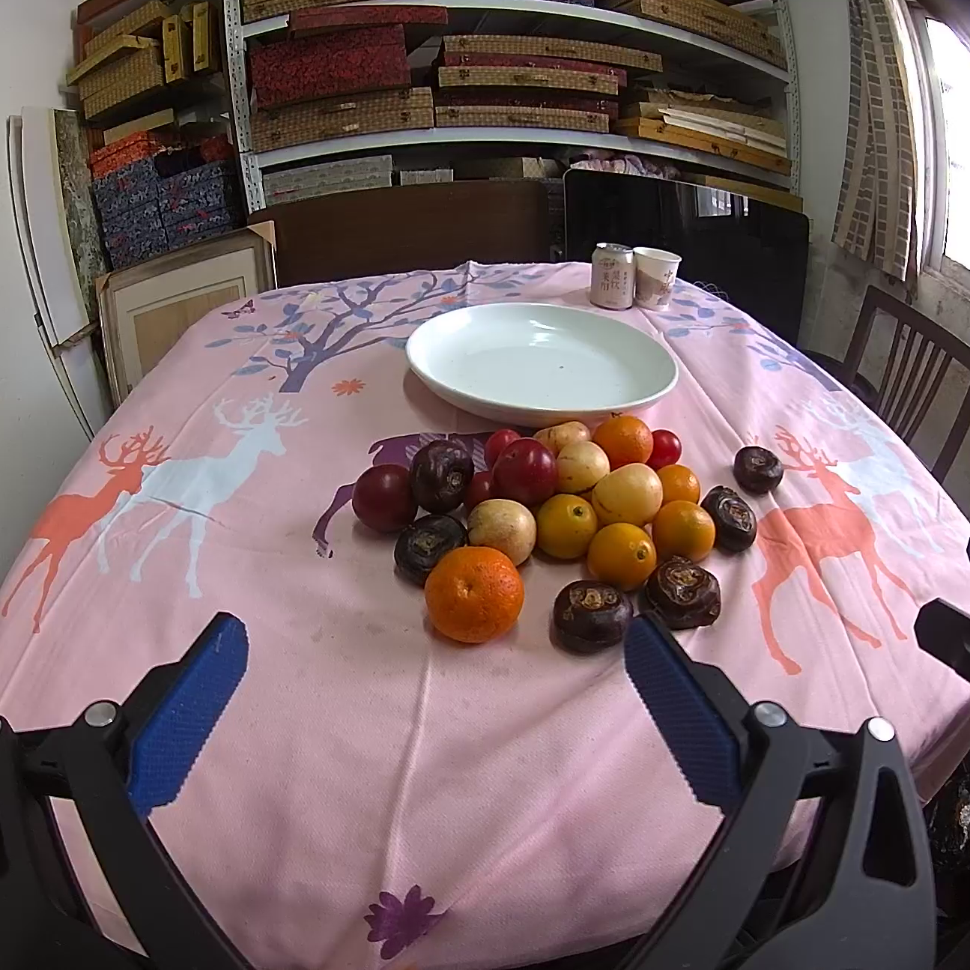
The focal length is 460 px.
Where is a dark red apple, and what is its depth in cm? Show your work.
Position in the image: (526, 471)
Opposite edges: (497, 461), (556, 481)
Span in pixels = sqrt((556 - 497)**2 + (481 - 461)**2) = 62 px
Actual span ~ 3.6 cm
Distance from the camera = focal length * actual span / span in pixels = 460 * 3.6 / 62 = 26.7 cm
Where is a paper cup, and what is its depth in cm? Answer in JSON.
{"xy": [655, 264], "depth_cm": 54.0}
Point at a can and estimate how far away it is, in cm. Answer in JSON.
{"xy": [613, 275], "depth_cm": 56.0}
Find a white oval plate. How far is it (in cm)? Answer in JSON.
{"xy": [538, 366], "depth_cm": 43.6}
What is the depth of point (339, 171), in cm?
112.3
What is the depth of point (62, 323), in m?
1.043
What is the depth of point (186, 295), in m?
1.181
